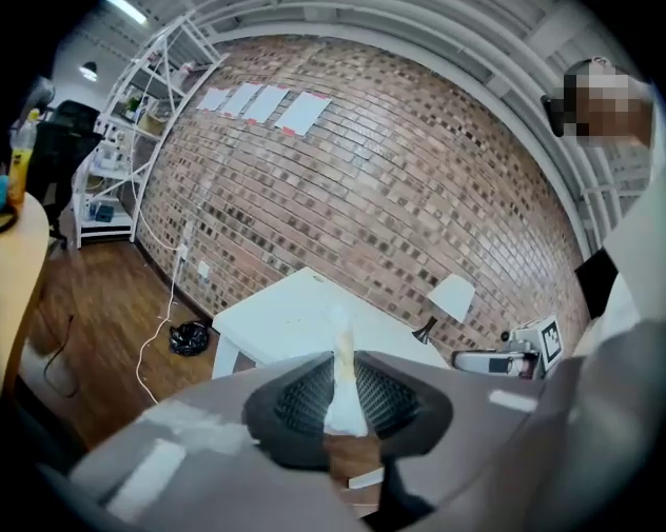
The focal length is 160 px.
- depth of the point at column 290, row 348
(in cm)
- 27.1 centimeters
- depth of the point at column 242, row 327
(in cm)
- 25.2 centimeters
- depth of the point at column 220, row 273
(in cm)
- 89.0 centimeters
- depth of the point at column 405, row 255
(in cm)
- 76.2 centimeters
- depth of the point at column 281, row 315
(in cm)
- 34.7 centimeters
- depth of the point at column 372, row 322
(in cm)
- 58.8 centimeters
